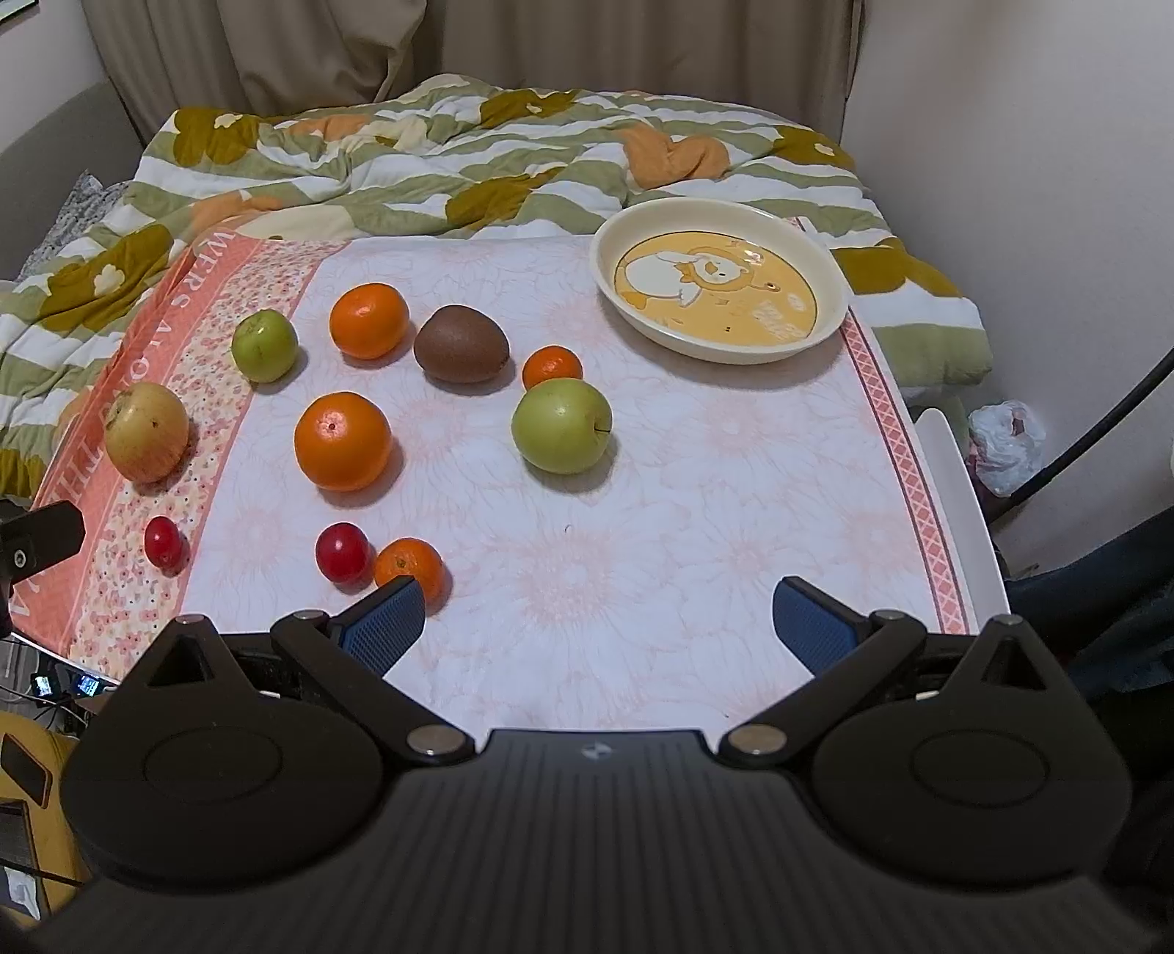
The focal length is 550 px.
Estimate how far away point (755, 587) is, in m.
0.278
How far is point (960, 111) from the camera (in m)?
0.697
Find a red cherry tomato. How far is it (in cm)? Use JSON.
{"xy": [344, 551], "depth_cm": 26.0}
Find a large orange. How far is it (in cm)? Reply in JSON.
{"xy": [340, 435], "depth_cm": 27.9}
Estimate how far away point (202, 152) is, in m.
0.819
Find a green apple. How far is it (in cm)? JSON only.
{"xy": [560, 425], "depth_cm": 28.8}
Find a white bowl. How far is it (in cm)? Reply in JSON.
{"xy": [662, 216], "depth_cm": 44.2}
